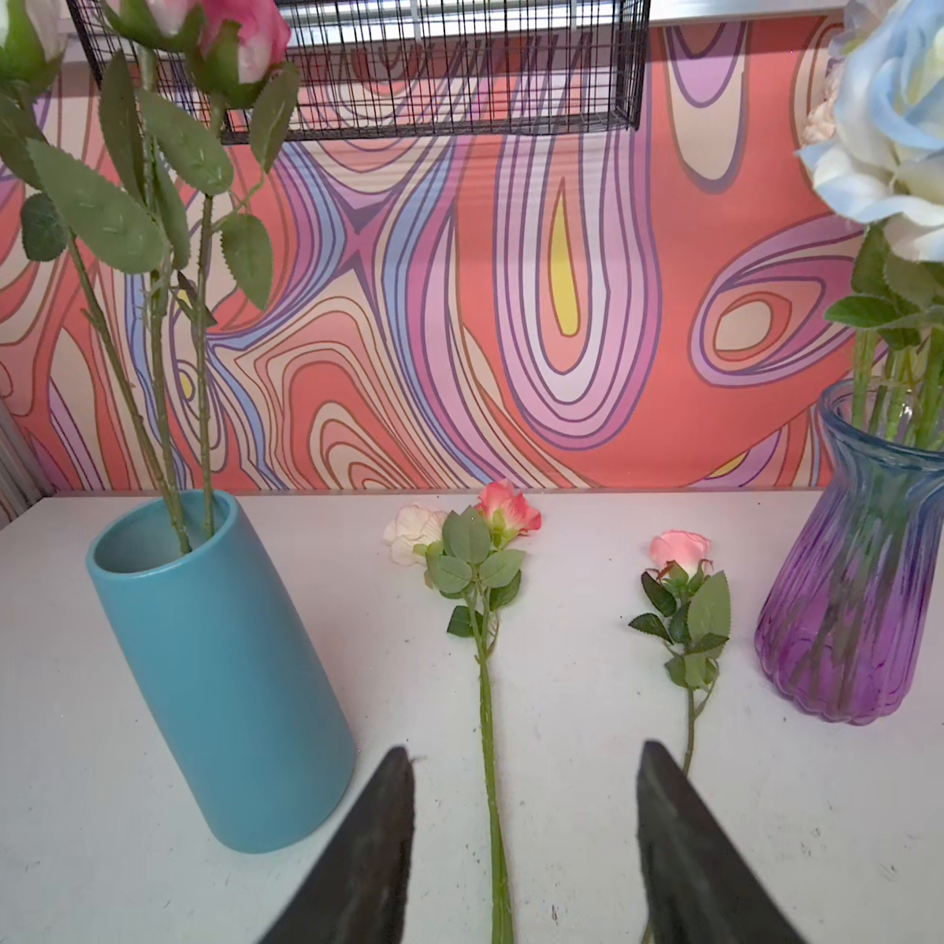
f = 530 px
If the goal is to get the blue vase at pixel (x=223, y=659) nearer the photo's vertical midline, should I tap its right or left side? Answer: Left
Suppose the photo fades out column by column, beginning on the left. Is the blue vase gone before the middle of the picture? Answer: Yes
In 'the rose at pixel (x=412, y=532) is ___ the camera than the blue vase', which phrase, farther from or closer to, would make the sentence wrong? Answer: Closer to
